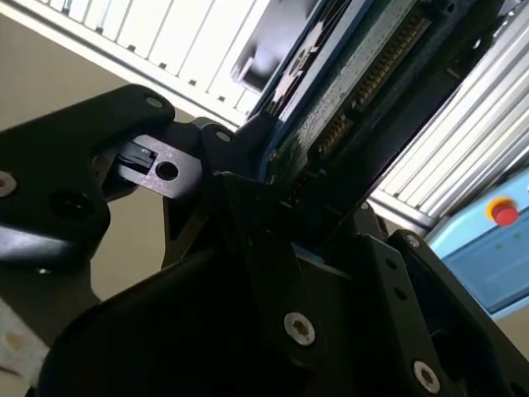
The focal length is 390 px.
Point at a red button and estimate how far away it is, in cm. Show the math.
Pixel: (505, 212)
Edge pixels: (494, 219), (516, 208)
Size in the image = √((516 − 494)² + (219 − 208)²) = 25 px
Actual size ≈ 3.0 cm
Depth = focal length × actual size / size in the image = 390 × 3.0 / 25 = 46.8 cm
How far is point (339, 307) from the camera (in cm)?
8.3
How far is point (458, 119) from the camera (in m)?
0.494
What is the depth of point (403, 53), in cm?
9.0
